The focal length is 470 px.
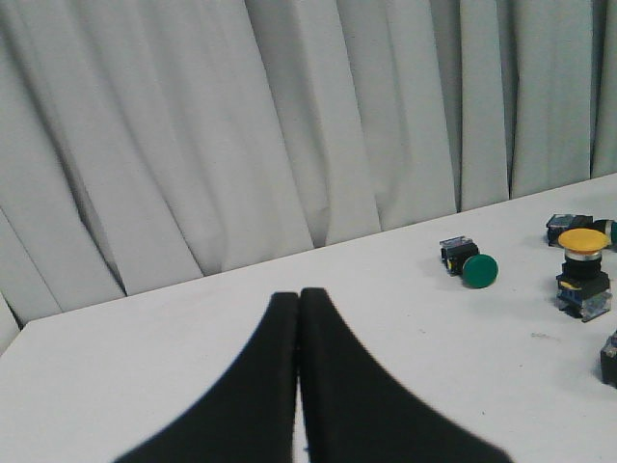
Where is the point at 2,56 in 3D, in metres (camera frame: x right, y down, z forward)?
(-0.349, -0.175, 0.542)

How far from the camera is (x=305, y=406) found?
0.305 feet

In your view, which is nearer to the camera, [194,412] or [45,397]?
[194,412]

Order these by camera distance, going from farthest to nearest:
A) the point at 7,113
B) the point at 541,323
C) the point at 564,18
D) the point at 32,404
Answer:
1. the point at 564,18
2. the point at 7,113
3. the point at 32,404
4. the point at 541,323

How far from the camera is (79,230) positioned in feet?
2.065

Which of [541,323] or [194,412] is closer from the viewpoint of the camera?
[194,412]

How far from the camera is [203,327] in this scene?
56.7cm

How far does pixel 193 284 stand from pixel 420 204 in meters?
0.351

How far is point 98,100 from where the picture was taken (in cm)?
57.0

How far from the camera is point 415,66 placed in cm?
61.2

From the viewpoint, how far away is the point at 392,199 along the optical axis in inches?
27.49

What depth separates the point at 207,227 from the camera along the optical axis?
0.663 metres

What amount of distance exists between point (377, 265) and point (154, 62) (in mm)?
374

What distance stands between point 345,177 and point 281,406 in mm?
596

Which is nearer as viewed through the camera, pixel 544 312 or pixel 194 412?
pixel 194 412

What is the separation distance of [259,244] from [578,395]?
433 mm

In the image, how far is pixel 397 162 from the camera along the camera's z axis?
67.2 cm

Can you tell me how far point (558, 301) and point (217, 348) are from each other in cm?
35.6

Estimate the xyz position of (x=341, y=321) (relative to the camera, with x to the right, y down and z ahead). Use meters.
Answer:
(0.007, 0.024, 0.100)

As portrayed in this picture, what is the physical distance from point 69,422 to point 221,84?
0.400 metres

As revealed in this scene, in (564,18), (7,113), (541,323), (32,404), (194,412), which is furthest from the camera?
(564,18)

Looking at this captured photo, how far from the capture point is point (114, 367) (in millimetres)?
532

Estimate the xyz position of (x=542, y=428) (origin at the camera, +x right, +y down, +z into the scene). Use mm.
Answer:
(167, 156, 341)
